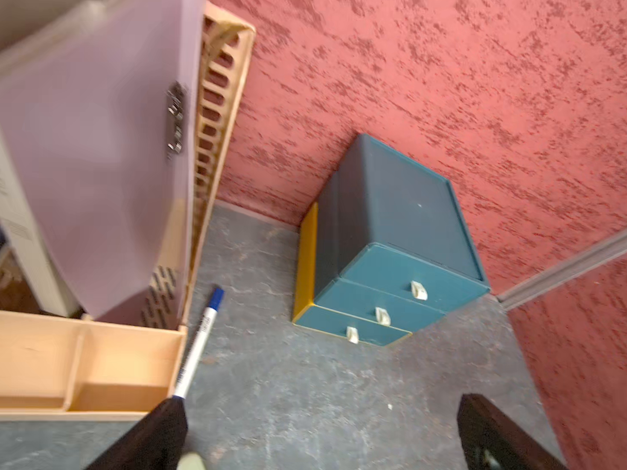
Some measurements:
From the fingertips, the distance to the yellow strip @ <307, 252> comes to 40.2cm.
